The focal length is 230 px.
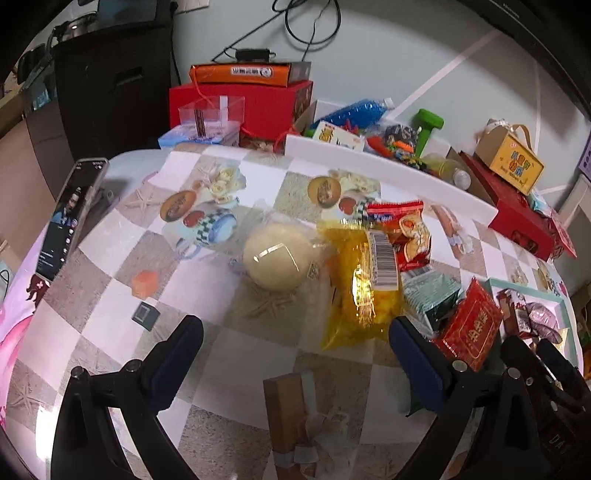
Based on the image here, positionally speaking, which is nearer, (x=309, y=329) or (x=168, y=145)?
(x=309, y=329)

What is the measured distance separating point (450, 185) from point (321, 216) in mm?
241

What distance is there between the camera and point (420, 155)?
0.512 m

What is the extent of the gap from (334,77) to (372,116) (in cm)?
15.6

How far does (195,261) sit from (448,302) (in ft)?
0.749

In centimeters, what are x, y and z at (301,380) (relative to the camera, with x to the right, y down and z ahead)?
(0.5, 9.2, 14.7)

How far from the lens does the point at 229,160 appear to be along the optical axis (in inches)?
10.70

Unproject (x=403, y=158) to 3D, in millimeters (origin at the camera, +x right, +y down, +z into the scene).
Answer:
(236, -207, 421)

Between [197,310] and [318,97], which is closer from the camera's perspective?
[197,310]

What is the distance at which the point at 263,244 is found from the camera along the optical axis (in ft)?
0.565

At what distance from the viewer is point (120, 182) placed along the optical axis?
10.27 inches

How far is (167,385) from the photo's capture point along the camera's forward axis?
0.065 meters

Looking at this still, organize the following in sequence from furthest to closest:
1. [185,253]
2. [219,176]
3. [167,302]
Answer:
[219,176] > [185,253] > [167,302]

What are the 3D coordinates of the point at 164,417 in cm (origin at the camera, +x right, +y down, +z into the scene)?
(-9.4, 11.8, 11.1)

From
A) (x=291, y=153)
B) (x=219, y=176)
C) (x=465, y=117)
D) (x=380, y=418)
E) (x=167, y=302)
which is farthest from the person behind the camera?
(x=465, y=117)

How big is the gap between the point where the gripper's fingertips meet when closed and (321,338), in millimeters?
55

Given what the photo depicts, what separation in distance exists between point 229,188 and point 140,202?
0.115 metres

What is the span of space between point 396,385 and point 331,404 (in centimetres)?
5.6

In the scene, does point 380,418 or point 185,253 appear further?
point 185,253

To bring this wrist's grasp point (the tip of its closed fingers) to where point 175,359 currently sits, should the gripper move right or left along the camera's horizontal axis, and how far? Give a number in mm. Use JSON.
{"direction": "left", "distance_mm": 47}

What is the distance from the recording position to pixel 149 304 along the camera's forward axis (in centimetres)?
16.4

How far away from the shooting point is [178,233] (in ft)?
0.703

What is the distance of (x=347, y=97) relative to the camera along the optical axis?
0.490 m

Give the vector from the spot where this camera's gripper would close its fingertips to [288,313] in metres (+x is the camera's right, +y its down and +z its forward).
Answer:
(-0.004, 0.013, 0.050)

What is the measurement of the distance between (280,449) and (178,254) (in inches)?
7.45

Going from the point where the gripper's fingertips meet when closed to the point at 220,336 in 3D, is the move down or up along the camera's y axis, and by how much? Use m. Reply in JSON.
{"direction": "down", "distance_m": 0.028}

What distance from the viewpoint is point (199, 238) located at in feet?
0.702
